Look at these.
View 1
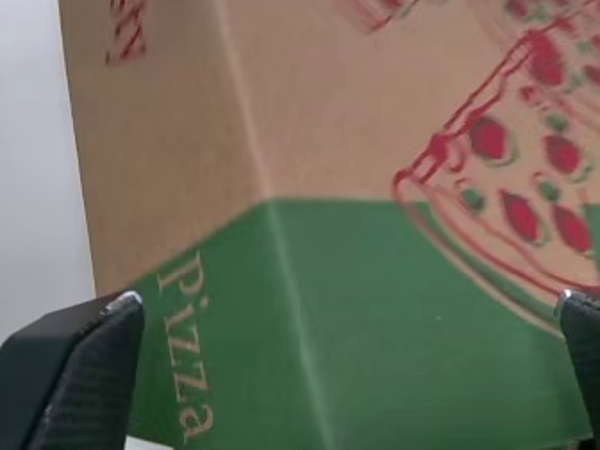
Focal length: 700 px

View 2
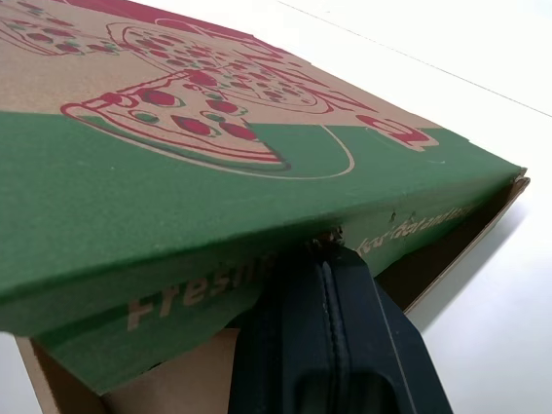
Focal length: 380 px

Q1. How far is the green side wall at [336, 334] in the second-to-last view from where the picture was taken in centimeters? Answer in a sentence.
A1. From the lens, the green side wall at [336, 334] in the second-to-last view is about 10.1 centimetres away.

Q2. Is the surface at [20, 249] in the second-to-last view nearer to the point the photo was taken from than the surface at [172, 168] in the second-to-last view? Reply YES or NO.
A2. NO

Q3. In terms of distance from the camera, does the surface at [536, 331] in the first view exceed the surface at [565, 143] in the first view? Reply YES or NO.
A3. NO

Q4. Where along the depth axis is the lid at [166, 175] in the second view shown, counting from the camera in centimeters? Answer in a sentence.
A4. In camera coordinates, the lid at [166, 175] in the second view shown has a depth of 6.7 centimetres.

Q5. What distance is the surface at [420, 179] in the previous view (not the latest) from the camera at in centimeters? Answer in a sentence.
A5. Along the camera's viewing axis, the surface at [420, 179] in the previous view (not the latest) is 12.3 centimetres out.

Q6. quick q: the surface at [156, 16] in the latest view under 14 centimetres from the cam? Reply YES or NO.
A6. NO

